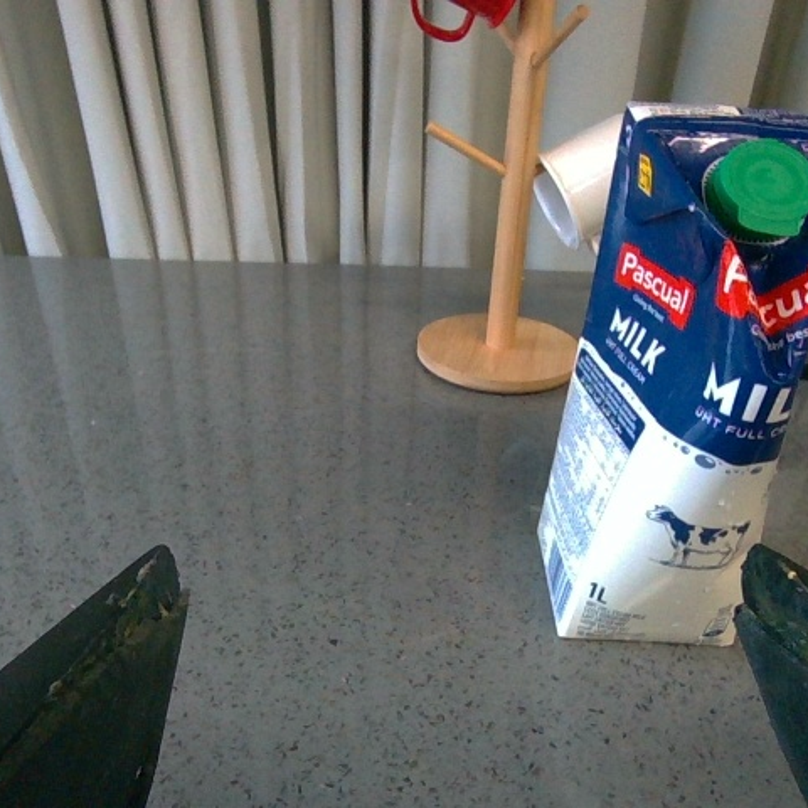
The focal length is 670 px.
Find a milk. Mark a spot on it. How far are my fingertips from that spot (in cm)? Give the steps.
Where the fingertips would meet: at (447, 555), depth ≈ 10.2 cm
Milk: at (694, 369), depth ≈ 20.9 cm
Ahead = object depth - fingertip depth = 20.9 - 10.2 = 10.7 cm
Right of the fingertips ≈ 8.7 cm
Down from the fingertips ≈ -3.5 cm
Distance = √(ahead² + right² + down²) = √(10.7² + 8.7² + (-3.5)²) = 14.2 cm
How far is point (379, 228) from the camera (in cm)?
69.4
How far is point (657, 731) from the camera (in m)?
0.247
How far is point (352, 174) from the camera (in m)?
0.668
